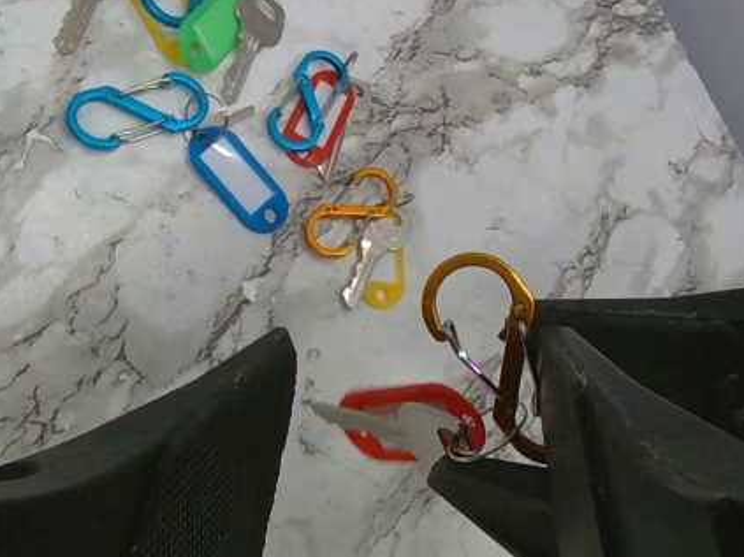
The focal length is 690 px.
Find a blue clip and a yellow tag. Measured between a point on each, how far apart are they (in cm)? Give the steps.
Blue clip: at (120, 99), depth ~ 25.0 cm
Yellow tag: at (167, 44), depth ~ 26.7 cm
Difference in the image plane ~ 2.7 cm
Depth difference = 26.7 - 25.0 = 1.7 cm
Distance = sqrt(difference in the image plane**2 + depth difference**2) = sqrt(2.7**2 + 1.7**2) = 3.2 cm
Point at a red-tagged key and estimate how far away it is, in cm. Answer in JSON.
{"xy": [312, 159], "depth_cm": 29.6}
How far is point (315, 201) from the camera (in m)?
0.296
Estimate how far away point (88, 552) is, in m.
0.062
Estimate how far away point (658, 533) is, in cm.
6.8
